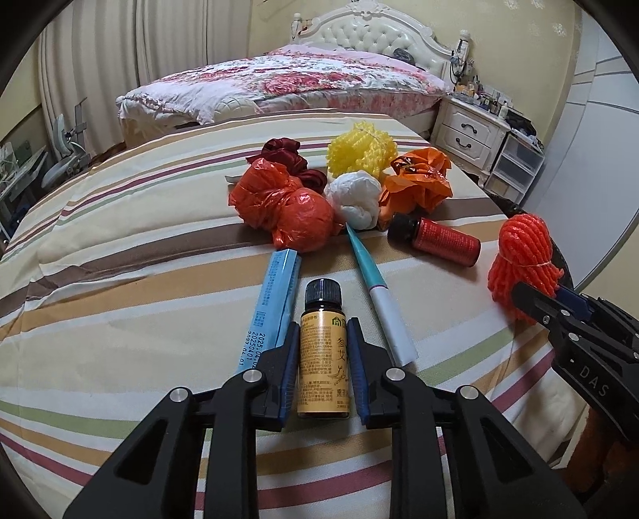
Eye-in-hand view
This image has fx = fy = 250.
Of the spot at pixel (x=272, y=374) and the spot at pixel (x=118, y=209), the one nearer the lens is the spot at pixel (x=272, y=374).
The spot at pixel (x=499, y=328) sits 13.8 cm from the camera.
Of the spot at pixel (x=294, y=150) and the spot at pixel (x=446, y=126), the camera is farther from the spot at pixel (x=446, y=126).
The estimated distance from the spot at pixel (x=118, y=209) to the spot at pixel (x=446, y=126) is 191.0 cm.
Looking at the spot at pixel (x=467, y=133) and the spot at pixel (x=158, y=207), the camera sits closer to the spot at pixel (x=158, y=207).
